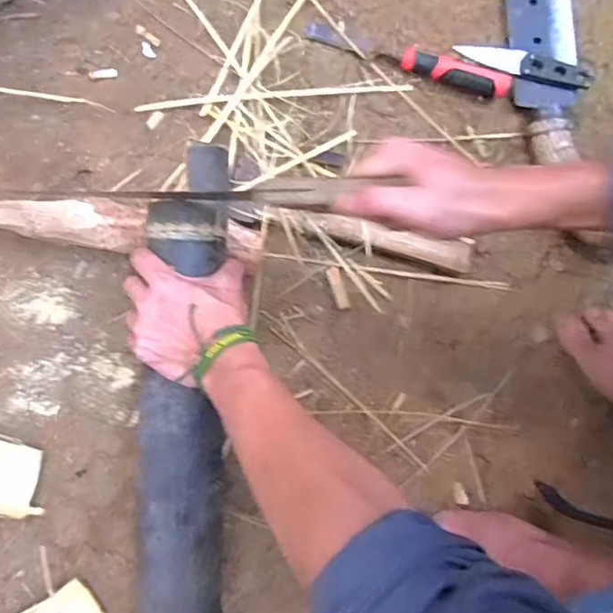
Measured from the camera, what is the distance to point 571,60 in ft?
2.294

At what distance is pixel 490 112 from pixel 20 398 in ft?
2.052

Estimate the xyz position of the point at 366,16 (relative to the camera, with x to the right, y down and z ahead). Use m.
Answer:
(0.070, -0.351, 0.684)

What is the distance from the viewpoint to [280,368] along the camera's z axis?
633 millimetres

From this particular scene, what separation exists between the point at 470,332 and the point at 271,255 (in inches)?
9.30

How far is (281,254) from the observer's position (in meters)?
0.637

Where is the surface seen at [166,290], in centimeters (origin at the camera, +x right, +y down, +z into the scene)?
(-12.0, -1.4, 47.8)

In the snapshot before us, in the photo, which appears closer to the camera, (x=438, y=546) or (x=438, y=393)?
(x=438, y=546)

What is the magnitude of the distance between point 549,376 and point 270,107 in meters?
0.427

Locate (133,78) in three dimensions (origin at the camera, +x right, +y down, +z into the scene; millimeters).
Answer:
(-203, -267, 632)

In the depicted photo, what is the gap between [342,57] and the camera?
67.1 cm

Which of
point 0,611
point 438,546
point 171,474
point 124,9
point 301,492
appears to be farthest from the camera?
point 124,9

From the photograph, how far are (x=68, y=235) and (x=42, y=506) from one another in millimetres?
281

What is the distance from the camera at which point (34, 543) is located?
575mm

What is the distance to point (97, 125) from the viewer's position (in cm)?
62.0

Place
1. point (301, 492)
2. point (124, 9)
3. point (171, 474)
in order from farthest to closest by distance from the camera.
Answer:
point (124, 9) > point (171, 474) > point (301, 492)

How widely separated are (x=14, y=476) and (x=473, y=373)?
496mm

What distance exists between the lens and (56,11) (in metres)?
0.620

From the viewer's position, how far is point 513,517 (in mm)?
624

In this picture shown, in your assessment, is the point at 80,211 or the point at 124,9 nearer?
the point at 80,211

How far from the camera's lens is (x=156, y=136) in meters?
0.627

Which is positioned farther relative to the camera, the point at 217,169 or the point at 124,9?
the point at 124,9

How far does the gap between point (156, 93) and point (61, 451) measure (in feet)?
1.353
